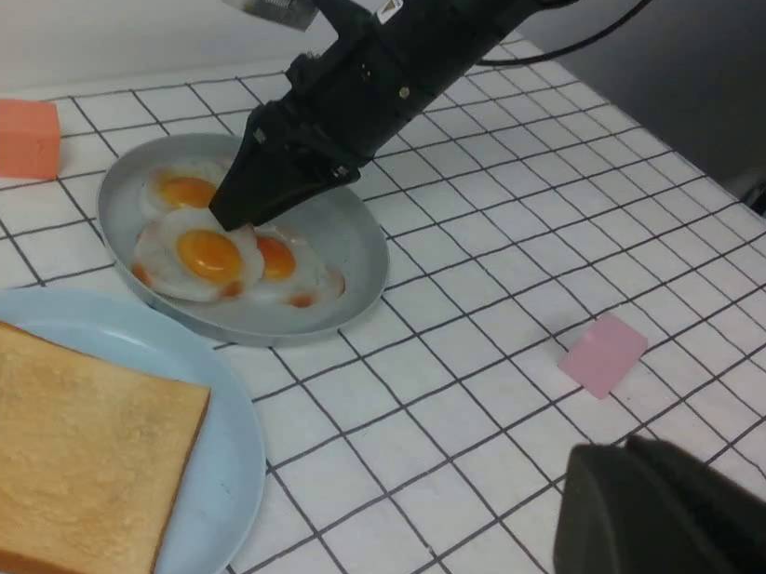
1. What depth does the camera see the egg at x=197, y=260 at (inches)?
Approx. 21.3 in
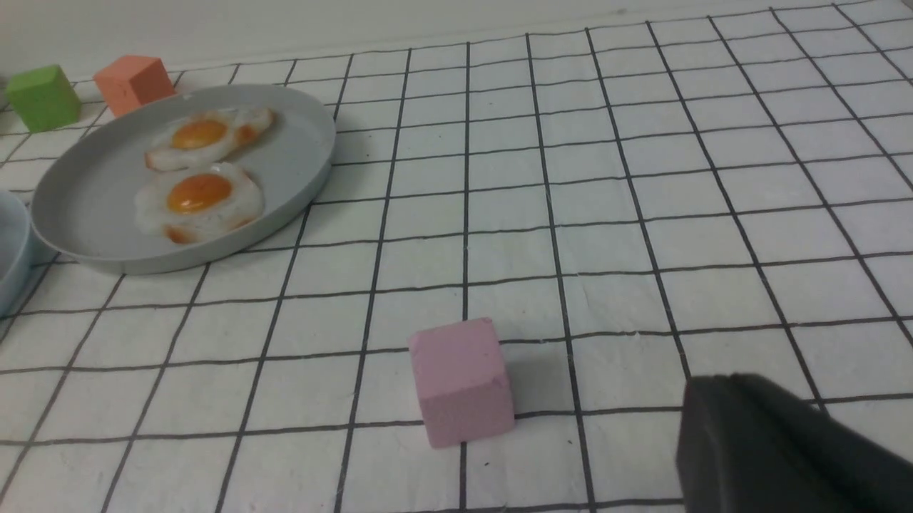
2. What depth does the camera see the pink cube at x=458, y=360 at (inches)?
Approx. 9.7 in
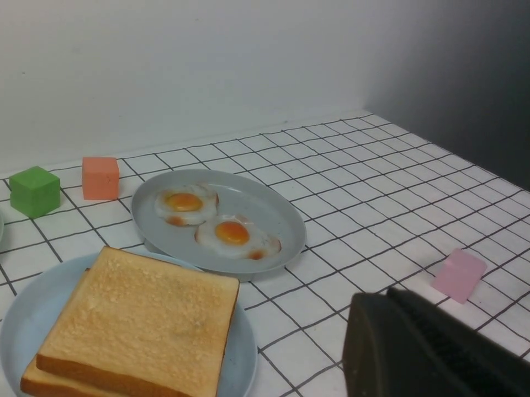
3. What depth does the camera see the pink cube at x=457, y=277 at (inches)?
Approx. 21.1 in
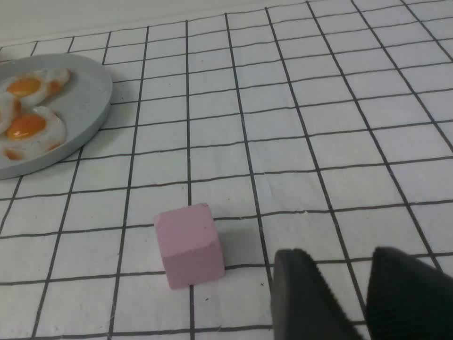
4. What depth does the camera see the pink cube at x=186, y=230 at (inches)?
Approx. 9.8 in
